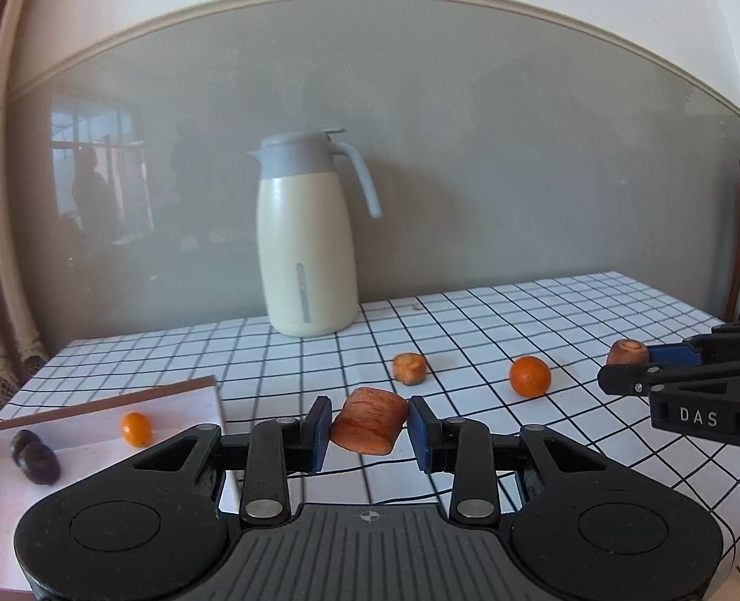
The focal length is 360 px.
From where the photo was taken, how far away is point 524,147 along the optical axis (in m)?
0.584

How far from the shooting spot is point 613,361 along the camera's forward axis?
0.183m

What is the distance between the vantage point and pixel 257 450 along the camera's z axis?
0.267ft

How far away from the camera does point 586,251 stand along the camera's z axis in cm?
66.5

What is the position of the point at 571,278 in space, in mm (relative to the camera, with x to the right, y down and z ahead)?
(406, -48, 646)

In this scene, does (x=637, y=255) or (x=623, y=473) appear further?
(x=637, y=255)

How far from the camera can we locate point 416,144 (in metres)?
0.559

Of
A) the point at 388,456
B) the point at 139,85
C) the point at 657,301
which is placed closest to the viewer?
the point at 388,456

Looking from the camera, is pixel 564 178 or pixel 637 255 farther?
pixel 637 255

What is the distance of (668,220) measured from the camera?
68.1 cm

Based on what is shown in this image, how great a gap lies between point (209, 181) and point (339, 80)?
0.872ft

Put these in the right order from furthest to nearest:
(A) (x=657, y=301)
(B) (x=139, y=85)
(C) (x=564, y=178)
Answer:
(C) (x=564, y=178) > (A) (x=657, y=301) > (B) (x=139, y=85)

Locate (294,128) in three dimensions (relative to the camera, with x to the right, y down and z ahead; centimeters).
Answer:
(-12.0, -27.5, 52.2)

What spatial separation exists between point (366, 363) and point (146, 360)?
32.2 centimetres

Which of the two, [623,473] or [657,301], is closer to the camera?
[623,473]

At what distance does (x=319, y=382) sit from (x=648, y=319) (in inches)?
19.81

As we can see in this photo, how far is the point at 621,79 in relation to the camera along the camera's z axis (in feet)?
1.827

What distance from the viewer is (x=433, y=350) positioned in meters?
0.431

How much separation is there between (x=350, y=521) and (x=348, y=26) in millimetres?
655

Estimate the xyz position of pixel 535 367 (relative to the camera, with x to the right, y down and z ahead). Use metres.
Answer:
(0.157, 0.062, 0.313)

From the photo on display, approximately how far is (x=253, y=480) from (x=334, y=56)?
0.612 metres

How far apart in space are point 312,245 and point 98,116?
490mm

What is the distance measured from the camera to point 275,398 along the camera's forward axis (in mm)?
357
